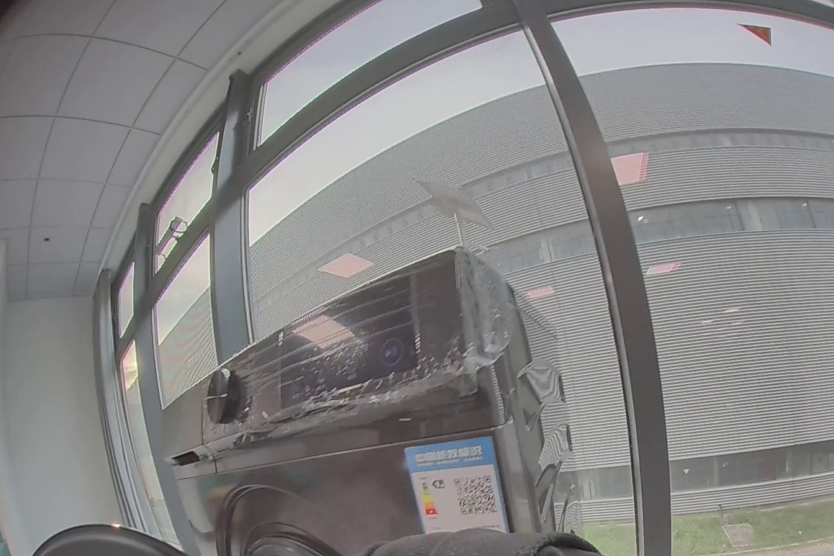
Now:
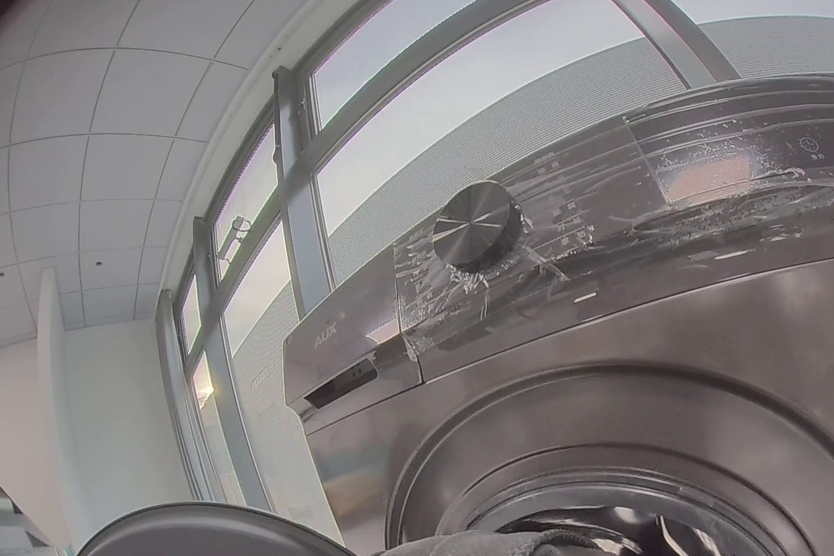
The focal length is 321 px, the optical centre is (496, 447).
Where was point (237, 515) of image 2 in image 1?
[127, 534]
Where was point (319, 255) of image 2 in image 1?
[239, 267]
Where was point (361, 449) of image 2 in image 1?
[200, 498]
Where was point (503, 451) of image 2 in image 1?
[255, 519]
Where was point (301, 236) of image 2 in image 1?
[224, 252]
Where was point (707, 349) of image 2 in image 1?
[310, 492]
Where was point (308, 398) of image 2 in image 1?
[173, 458]
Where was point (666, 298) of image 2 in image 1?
[291, 461]
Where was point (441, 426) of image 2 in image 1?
[229, 498]
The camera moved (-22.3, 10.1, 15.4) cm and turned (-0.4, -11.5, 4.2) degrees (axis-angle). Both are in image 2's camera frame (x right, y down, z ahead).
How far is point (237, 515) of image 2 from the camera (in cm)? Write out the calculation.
Same point in image 1: (127, 534)
Lens distortion: too large to triangulate
Depth by eye: about 24.4 cm
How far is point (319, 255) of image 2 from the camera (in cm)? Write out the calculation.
Same point in image 1: (239, 267)
Lens distortion: too large to triangulate
Depth by eye: about 115.7 cm
